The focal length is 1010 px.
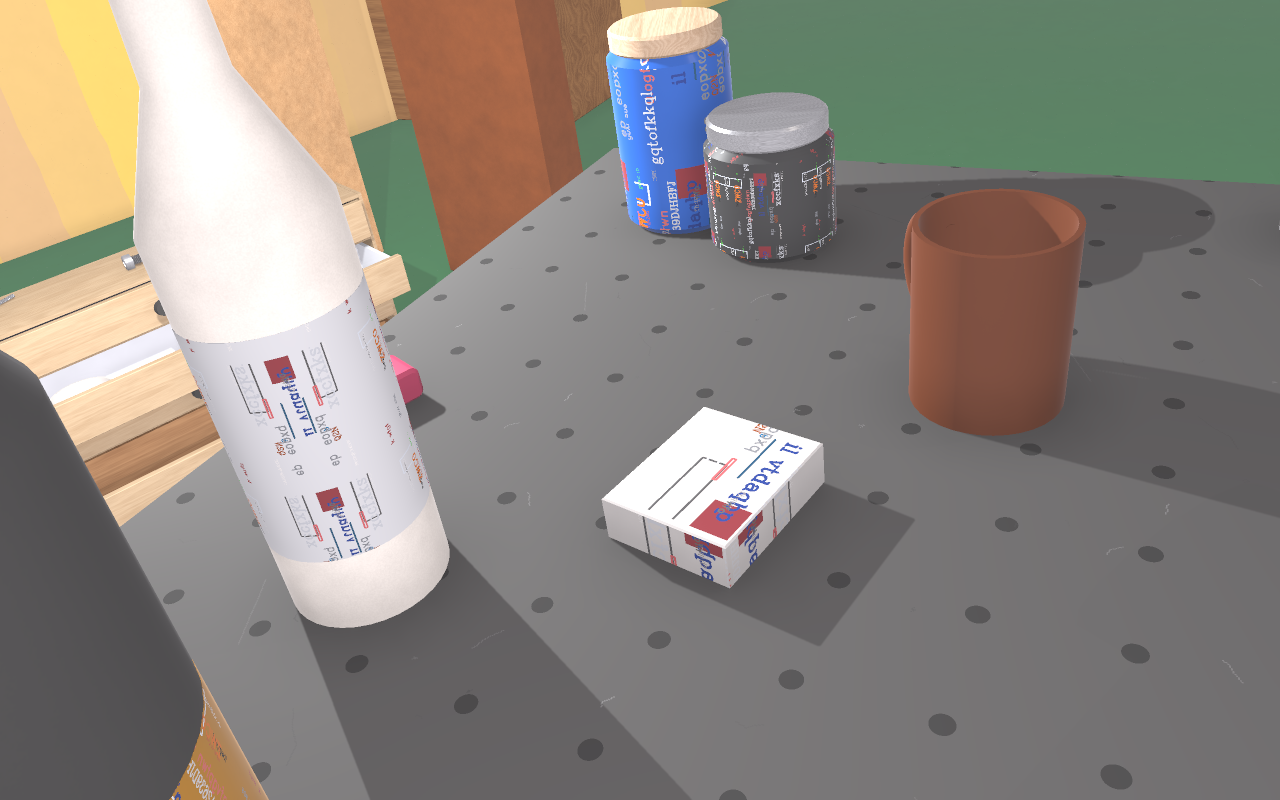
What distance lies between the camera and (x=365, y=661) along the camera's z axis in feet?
1.43

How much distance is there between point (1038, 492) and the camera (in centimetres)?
47.0

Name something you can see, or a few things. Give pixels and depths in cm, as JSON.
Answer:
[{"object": "mug", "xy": [992, 308], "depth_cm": 47.0}, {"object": "jar", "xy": [667, 111], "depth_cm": 70.2}]

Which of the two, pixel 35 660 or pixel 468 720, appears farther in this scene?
pixel 468 720

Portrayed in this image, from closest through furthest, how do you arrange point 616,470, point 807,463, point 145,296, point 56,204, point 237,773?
1. point 237,773
2. point 807,463
3. point 616,470
4. point 145,296
5. point 56,204

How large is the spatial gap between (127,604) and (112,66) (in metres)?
3.25

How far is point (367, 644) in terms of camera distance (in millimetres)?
445

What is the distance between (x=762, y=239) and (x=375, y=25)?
3104 mm

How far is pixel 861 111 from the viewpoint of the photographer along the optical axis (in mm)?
3030

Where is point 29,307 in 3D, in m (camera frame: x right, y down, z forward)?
(-0.957, -0.145, 1.583)

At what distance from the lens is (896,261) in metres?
0.68

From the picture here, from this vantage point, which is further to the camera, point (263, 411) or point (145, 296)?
point (145, 296)

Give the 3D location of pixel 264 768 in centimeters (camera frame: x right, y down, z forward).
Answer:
(-14.7, 14.5, 39.6)

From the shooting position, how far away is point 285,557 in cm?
43.9

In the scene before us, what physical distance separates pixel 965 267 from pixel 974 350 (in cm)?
4.4

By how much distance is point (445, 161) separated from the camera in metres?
2.28

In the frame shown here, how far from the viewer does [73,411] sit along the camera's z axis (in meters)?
1.51

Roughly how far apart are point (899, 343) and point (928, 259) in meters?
0.12
